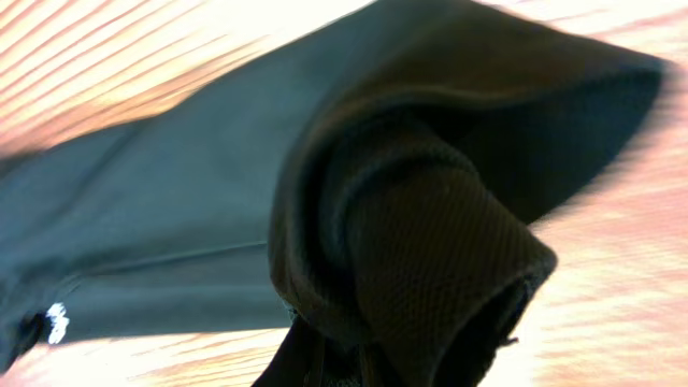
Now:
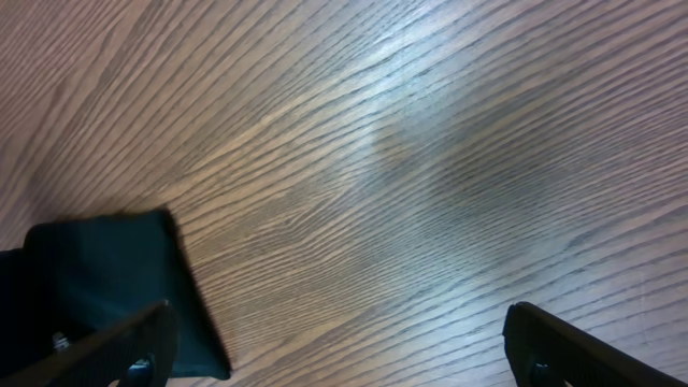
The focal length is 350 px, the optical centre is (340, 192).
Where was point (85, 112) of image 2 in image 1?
out of view
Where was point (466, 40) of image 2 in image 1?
out of view
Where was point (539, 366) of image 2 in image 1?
on the gripper
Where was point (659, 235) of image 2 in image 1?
out of view
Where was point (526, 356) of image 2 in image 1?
on the gripper
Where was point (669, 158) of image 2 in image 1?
out of view
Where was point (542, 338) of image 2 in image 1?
on the gripper
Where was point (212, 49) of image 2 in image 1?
out of view
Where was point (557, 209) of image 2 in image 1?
out of view
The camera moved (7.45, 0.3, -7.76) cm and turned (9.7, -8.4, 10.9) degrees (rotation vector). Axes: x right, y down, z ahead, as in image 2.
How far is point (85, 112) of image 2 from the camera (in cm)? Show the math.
Same point in image 1: out of view, so can't triangulate
Depth by eye ≈ 29.3 cm
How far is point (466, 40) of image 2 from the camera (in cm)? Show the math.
Same point in image 1: out of view, so can't triangulate
Depth by eye ≈ 20.0 cm
